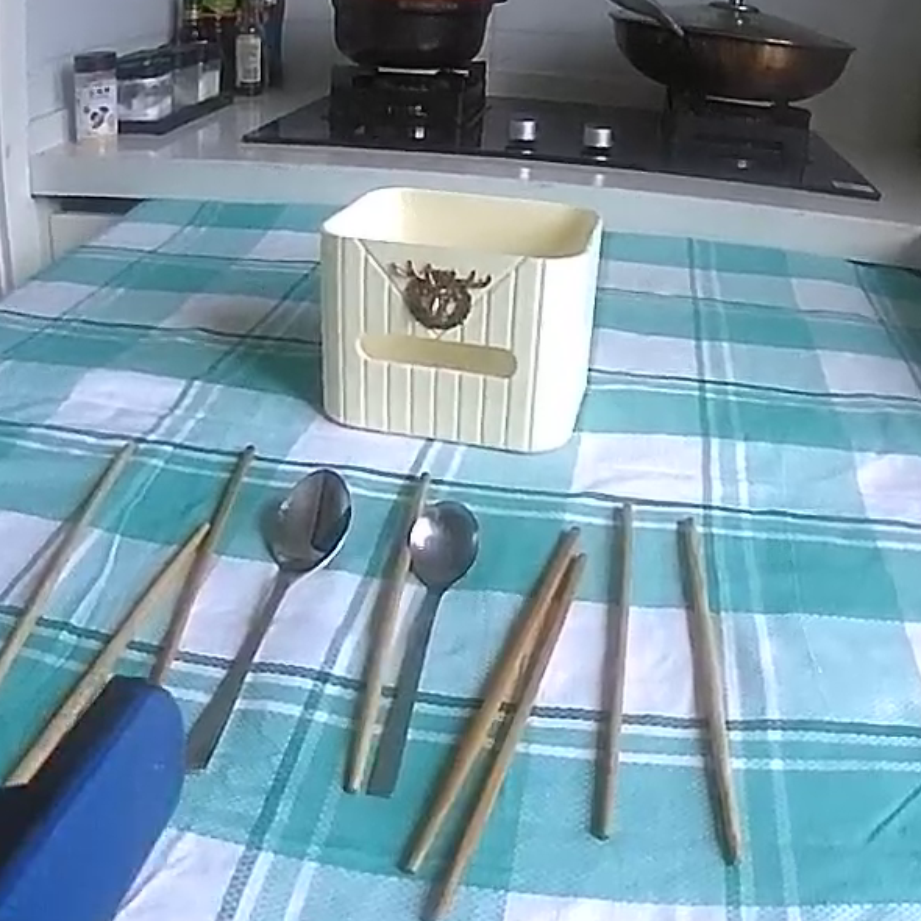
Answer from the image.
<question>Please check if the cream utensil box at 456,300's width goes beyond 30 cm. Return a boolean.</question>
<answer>false</answer>
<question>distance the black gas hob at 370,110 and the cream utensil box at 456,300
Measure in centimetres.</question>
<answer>roughly 74 cm</answer>
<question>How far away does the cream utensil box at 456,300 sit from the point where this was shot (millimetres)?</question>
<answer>549 mm.</answer>
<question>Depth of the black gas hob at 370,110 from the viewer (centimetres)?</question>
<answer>Around 119 cm.</answer>
